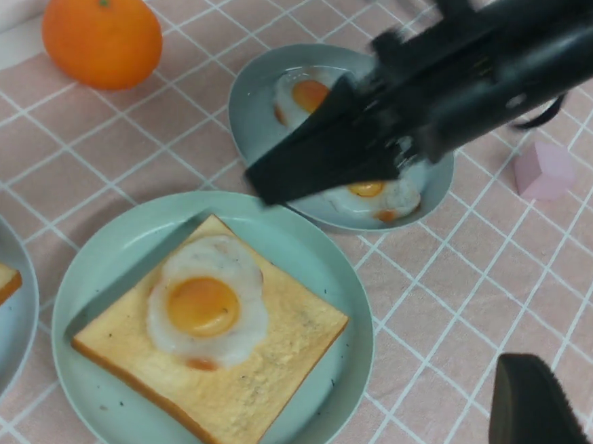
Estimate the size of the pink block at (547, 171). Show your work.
Physical span ~ 4.9 cm
Edges: (514, 171), (573, 171)
Span in the image = 573 - 514 = 59 px
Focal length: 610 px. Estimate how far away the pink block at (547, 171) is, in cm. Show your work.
Distance from the camera = focal length * physical span / span in the image = 610 * 4.9 / 59 = 50.7 cm
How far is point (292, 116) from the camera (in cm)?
48.6
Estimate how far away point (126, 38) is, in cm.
41.5
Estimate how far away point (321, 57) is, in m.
0.526
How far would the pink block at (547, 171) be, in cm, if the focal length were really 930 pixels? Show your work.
Distance from the camera = focal length * physical span / span in the image = 930 * 4.9 / 59 = 77.2 cm
